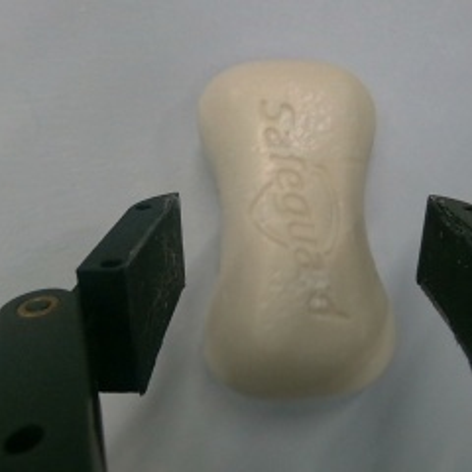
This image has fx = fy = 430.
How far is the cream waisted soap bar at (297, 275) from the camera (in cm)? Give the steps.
Physical size: about 9.0 cm
Endpoints: (292, 61), (301, 395)
Apparent size = sqrt((301 - 292)^2 + (395 - 61)^2) = 334 px
Depth = focal length * physical size / apparent size = 430 * 9.0 / 334 = 11.6 cm
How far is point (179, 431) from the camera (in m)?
0.13
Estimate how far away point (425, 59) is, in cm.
15.6
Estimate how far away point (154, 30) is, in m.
0.14
